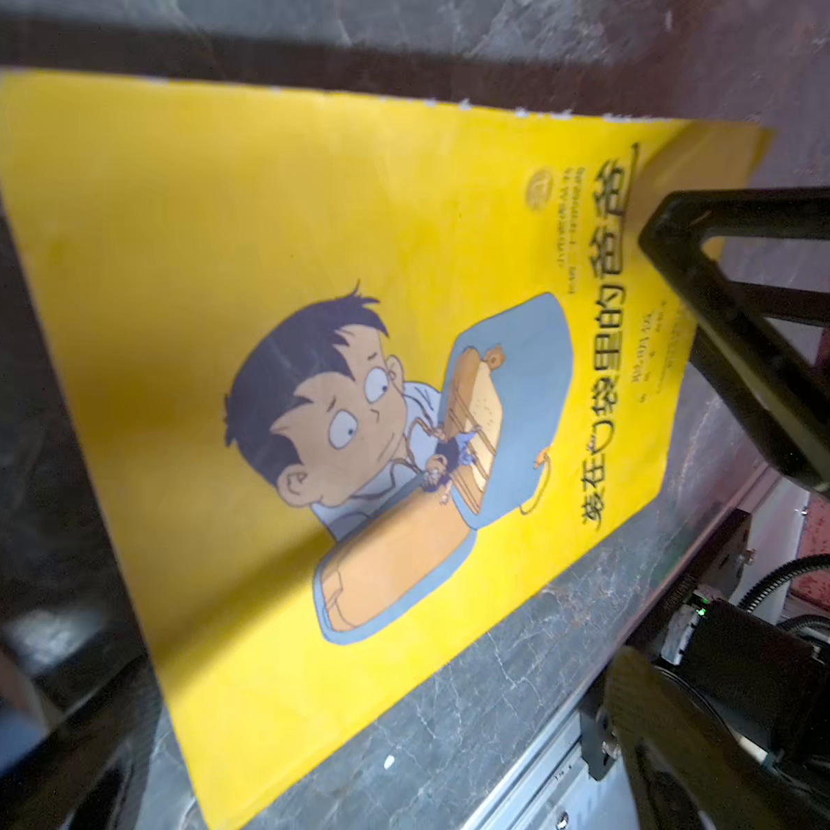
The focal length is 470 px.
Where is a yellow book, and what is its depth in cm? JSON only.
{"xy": [369, 333], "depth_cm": 10.7}
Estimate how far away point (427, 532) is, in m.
0.138
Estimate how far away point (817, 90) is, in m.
0.249
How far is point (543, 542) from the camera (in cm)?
17.9
